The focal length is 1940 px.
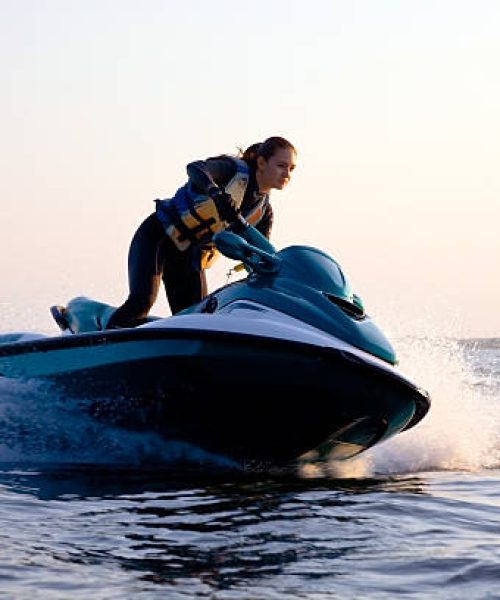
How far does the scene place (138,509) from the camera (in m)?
7.36

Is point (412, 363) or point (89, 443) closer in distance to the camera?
point (89, 443)

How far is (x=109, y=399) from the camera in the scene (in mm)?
9364

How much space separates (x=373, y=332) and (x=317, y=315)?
0.35m

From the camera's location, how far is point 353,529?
675 cm

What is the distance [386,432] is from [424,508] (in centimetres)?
184

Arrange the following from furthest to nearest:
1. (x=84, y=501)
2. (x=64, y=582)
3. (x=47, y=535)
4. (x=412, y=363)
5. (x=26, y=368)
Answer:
(x=412, y=363) → (x=26, y=368) → (x=84, y=501) → (x=47, y=535) → (x=64, y=582)

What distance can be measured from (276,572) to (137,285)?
5.10 meters

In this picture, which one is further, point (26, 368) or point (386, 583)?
point (26, 368)

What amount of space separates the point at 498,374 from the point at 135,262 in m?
20.5

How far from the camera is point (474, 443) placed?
1143 cm

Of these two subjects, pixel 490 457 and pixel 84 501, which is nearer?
pixel 84 501

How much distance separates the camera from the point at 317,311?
29.8 feet

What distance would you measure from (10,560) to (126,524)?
118 centimetres

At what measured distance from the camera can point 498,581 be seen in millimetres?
5471

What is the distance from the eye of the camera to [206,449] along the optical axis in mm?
9377

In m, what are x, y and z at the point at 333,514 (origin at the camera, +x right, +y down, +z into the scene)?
(0.31, 0.81, 7.30)

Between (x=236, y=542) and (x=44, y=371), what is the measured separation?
3.35 metres

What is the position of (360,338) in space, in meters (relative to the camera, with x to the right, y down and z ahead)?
(0.51, 0.18, 9.00)

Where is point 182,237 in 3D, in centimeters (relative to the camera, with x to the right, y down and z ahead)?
(-37, -34, 1066)

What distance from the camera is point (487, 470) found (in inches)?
401

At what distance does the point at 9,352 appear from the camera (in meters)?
9.62

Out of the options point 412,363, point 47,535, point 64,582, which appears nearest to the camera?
point 64,582
